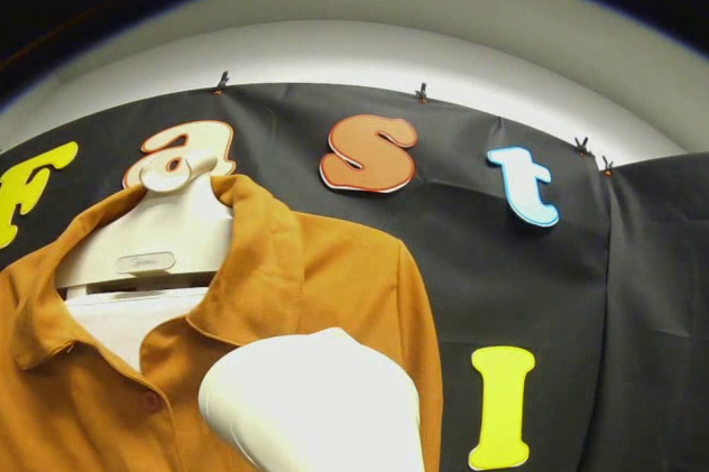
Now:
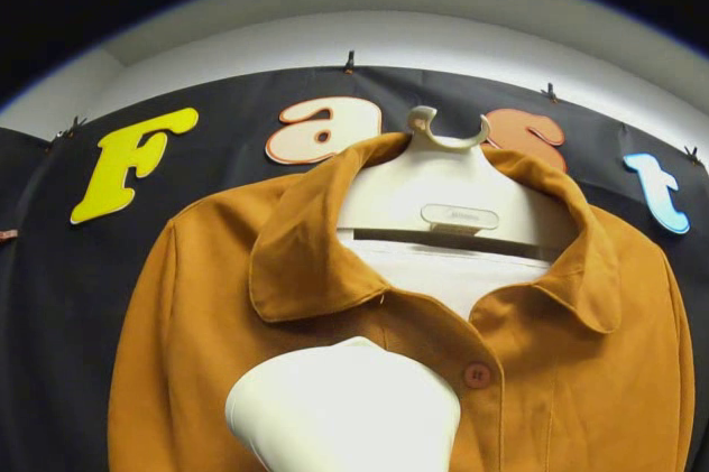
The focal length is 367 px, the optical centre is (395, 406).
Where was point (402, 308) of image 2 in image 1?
[87, 350]
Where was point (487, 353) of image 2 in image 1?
[146, 384]
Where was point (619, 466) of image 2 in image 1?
hidden
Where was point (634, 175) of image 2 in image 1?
[497, 170]
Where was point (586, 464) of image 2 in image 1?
hidden
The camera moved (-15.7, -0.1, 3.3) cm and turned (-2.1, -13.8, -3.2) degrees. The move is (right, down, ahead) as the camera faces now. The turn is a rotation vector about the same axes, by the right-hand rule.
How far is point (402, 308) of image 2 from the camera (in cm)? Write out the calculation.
Match in image 1: (87, 350)
Lens distortion: too large to triangulate
Estimated depth ~ 18.7 cm
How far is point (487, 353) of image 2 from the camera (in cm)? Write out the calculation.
Match in image 1: (146, 384)
Lens distortion: too large to triangulate
Estimated depth ~ 19.0 cm
